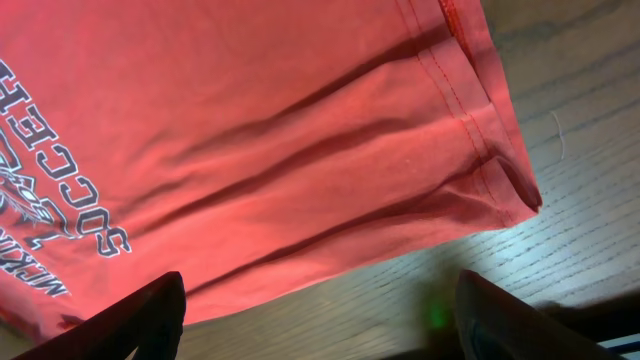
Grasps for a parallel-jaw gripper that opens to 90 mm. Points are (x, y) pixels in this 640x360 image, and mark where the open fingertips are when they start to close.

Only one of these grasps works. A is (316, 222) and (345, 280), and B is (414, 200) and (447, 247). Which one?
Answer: B

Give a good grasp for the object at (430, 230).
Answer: [[395, 202], [428, 257]]

